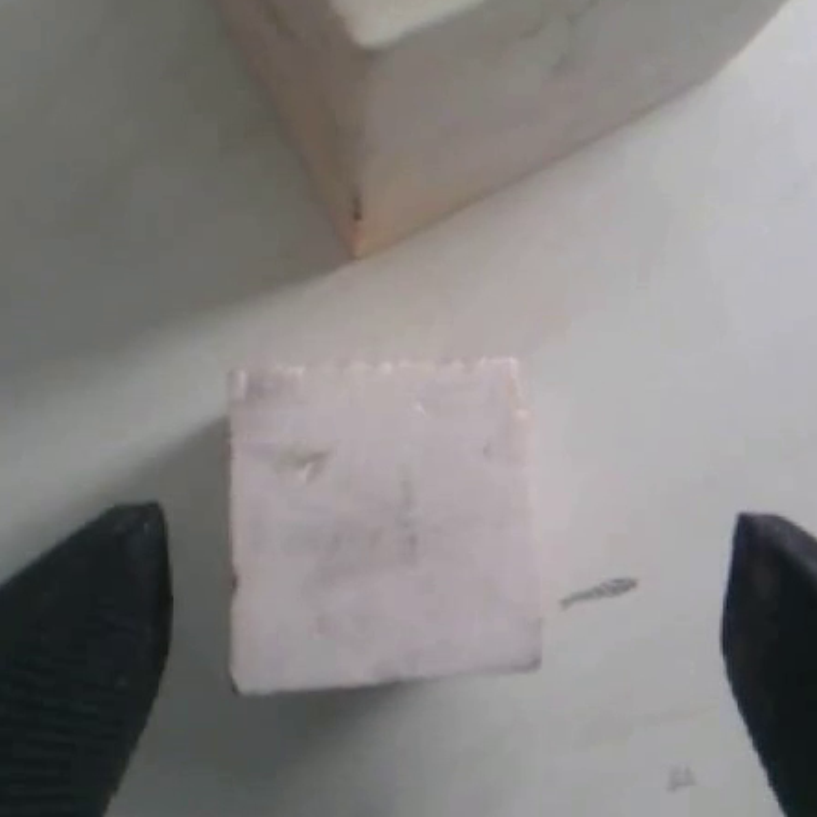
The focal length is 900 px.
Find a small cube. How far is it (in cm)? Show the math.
Location: (386, 548)
Opposite edges: (374, 366), (388, 681)
Size in pixels = sqrt((388 - 374)^2 + (681 - 366)^2) = 315 px
Physical size: about 3.9 cm
Distance = focal length * physical size / size in pixels = 900 * 3.9 / 315 = 11.1 cm
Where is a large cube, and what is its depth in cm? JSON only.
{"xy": [436, 65], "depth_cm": 9.9}
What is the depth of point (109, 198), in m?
0.157
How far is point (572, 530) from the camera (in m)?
0.156
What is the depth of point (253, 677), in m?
0.111
